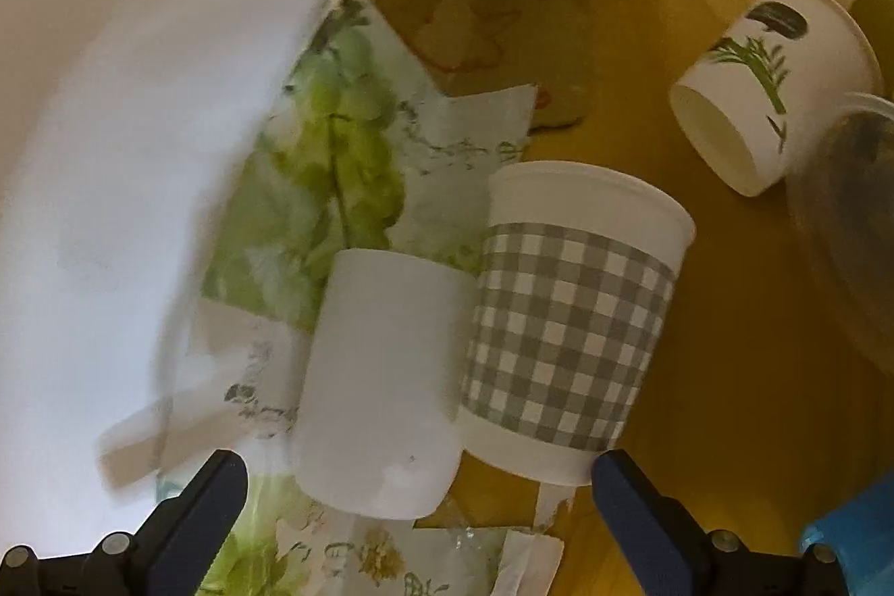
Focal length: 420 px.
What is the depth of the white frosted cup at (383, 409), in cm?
14.9
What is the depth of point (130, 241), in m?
0.097
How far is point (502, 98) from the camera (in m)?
0.202
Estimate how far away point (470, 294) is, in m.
0.141
